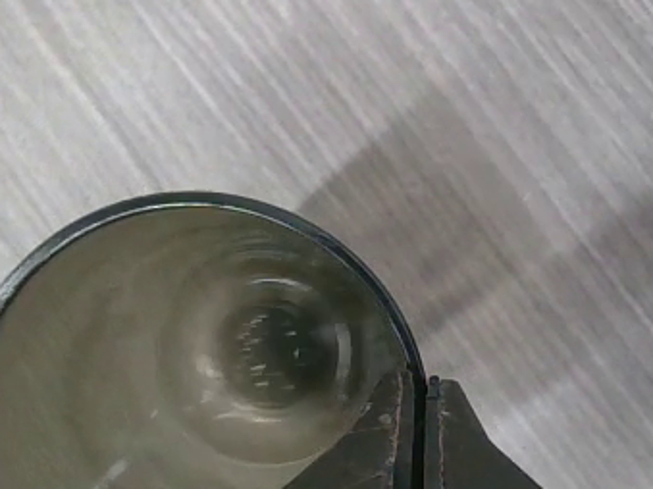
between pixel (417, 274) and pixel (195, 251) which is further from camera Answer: Pixel (417, 274).
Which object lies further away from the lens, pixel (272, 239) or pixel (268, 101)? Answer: Pixel (268, 101).
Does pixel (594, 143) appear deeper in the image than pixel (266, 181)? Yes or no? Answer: No.
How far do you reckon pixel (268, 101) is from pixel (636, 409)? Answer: 5.6 inches.
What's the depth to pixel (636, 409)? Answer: 7.8 inches.
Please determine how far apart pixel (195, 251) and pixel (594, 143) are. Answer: 4.2 inches.
